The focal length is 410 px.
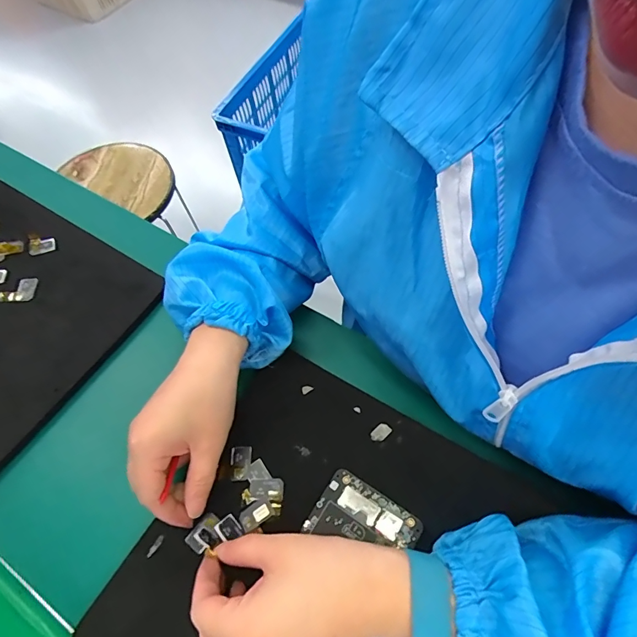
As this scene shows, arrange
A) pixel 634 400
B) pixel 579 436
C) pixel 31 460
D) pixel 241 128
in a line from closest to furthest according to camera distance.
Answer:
pixel 634 400 → pixel 579 436 → pixel 31 460 → pixel 241 128

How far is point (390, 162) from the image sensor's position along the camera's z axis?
0.227m

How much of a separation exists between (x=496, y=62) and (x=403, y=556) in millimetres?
251

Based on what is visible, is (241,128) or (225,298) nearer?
(225,298)

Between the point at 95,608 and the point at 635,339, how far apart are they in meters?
0.363

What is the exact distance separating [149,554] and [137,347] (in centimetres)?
17.2

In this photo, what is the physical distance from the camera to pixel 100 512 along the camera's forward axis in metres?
0.346

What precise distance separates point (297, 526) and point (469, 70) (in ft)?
0.974

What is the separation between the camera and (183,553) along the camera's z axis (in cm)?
29.8

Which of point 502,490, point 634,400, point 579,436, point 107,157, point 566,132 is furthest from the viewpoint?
point 107,157

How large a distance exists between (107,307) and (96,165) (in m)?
0.716

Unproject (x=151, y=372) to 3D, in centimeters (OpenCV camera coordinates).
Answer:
(-15.5, 5.0, 38.5)

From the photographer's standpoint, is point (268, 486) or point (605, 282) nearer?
point (605, 282)

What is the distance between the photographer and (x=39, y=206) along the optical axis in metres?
0.476

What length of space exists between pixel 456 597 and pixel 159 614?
0.662ft

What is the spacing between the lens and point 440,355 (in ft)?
0.880

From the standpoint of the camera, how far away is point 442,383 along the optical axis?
279mm

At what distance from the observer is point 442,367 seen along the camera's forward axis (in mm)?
273

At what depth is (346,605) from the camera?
0.222 metres

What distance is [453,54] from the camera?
0.620ft

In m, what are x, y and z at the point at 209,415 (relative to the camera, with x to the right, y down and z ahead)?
(-0.076, 0.067, 0.288)

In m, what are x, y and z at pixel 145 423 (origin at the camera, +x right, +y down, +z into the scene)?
(-0.116, 0.070, 0.277)

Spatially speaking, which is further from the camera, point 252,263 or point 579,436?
point 252,263
